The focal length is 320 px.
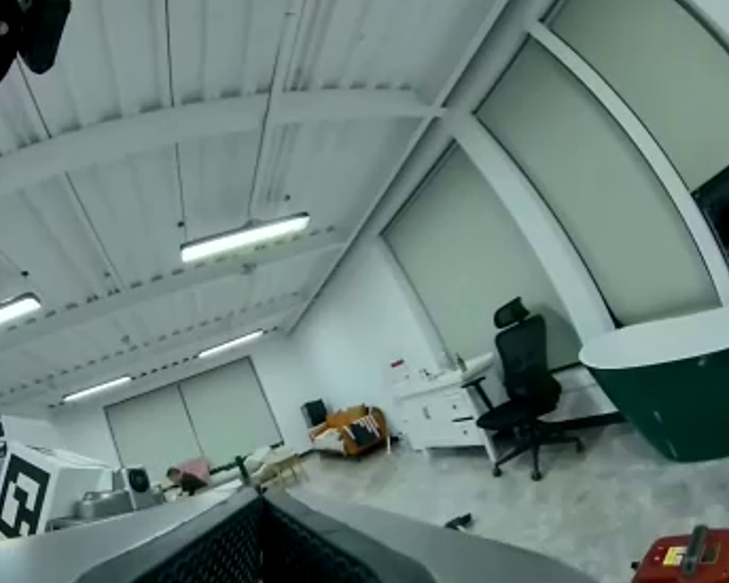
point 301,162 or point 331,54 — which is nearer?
point 331,54

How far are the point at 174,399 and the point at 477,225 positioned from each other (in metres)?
4.664

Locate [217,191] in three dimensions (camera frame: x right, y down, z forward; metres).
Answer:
(-1.112, -0.823, 2.315)

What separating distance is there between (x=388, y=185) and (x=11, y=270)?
3.619 m

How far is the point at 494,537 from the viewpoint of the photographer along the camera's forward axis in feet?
4.954

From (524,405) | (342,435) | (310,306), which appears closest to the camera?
(524,405)

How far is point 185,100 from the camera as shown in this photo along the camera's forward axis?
153.4 cm

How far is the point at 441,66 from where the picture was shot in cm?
234.4

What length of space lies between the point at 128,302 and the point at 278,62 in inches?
102.15

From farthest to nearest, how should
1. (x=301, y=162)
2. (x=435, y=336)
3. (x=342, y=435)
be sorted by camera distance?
(x=342, y=435)
(x=435, y=336)
(x=301, y=162)

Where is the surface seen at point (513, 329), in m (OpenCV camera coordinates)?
(1.245, 0.288, 2.702)

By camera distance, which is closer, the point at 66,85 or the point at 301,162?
the point at 66,85

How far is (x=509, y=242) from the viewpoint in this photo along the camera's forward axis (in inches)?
110.12

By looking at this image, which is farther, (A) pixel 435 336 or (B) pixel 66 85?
(A) pixel 435 336

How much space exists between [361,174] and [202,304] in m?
2.583

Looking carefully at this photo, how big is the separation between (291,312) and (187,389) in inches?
84.38

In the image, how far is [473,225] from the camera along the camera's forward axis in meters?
3.041

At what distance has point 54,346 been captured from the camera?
8.545ft

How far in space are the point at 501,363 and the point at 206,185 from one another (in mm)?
2859

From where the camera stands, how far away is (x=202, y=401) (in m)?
4.357

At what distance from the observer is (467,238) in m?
3.137

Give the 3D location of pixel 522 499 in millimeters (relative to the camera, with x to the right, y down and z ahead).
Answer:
(1070, 1230, 1794)

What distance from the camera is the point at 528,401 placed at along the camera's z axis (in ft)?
7.834
